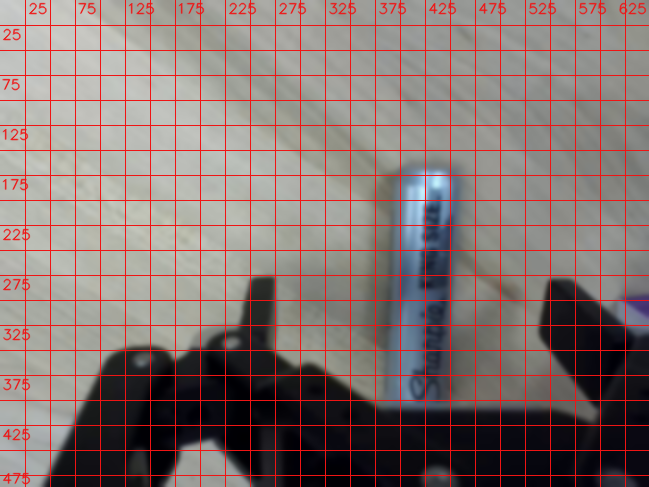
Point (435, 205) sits 5.9 in from the camera.
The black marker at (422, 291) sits 6.2 in from the camera.
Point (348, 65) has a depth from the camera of 6.2 in.
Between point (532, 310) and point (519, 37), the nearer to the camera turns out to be point (519, 37).
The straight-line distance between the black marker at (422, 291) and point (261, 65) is 3.5 in.
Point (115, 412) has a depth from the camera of 3.5 in.
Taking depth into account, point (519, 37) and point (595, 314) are 3.4 in apart.
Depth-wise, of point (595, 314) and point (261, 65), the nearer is point (595, 314).
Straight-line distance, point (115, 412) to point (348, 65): 4.7 in.
